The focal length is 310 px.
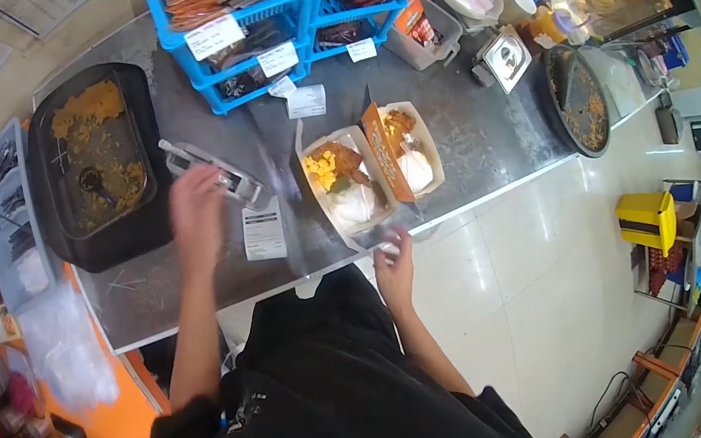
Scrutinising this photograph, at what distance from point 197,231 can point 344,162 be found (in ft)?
1.116

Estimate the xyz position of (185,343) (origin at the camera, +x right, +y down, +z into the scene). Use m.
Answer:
(-0.222, 0.169, 0.347)

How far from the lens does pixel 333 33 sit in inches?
23.11

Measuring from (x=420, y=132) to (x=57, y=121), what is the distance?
2.914 ft

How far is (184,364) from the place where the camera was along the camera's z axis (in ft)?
1.119

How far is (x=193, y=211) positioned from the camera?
1.186 ft

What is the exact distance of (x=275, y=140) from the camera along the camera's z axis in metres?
0.609

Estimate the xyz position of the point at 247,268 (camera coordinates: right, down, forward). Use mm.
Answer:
(-211, 101, 599)

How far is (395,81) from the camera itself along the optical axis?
0.644 m

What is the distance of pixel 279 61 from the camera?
1.392 ft

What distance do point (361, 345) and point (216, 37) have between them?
1.487 ft

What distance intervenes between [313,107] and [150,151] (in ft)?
1.224

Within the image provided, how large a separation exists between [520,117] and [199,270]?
85.0cm

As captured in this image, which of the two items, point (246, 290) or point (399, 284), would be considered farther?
point (246, 290)

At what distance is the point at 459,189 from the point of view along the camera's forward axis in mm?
691

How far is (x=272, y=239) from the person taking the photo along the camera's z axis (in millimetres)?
594

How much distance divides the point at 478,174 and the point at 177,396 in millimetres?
765

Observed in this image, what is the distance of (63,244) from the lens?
0.497 meters

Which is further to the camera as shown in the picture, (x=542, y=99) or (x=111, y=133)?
(x=542, y=99)

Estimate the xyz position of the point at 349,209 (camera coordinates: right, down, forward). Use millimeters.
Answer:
(-2, -18, 603)
